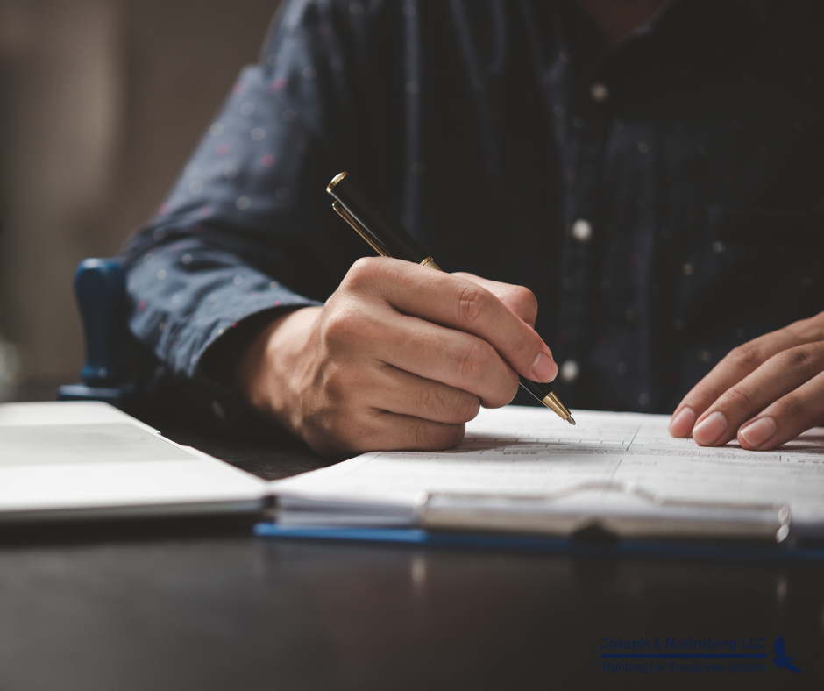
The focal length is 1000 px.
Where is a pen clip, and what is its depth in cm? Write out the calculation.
Location: (359, 229)
Opposite edges: (333, 202), (387, 256)
Size in the image = √((387 − 333)² + (256 − 202)²) = 76 px
True size ≈ 3.1 cm
Distance from the camera = focal length × true size ÷ size in the image = 1000 × 3.1 ÷ 76 = 40.8 cm
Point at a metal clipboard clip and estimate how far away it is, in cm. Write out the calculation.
Location: (605, 514)
Opposite edges: (415, 509), (789, 519)
Size in the image = √((789 − 415)² + (519 − 509)²) = 374 px
True size ≈ 10.4 cm
Distance from the camera = focal length × true size ÷ size in the image = 1000 × 10.4 ÷ 374 = 27.8 cm
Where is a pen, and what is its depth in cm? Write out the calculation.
Location: (410, 252)
Opposite edges: (331, 181), (573, 423)
Size in the image = √((573 − 331)² + (423 − 181)²) = 342 px
True size ≈ 13.7 cm
Distance from the camera = focal length × true size ÷ size in the image = 1000 × 13.7 ÷ 342 = 40.1 cm
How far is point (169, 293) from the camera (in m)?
0.498
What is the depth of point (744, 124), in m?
0.578
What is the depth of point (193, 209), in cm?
55.8
